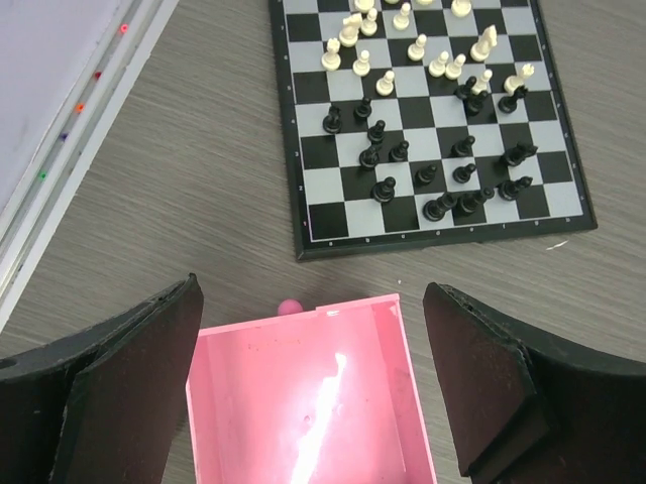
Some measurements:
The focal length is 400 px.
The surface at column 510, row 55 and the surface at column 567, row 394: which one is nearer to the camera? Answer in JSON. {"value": "surface at column 567, row 394"}
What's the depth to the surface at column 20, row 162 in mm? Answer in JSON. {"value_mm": 357}
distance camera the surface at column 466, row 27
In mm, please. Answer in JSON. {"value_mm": 391}
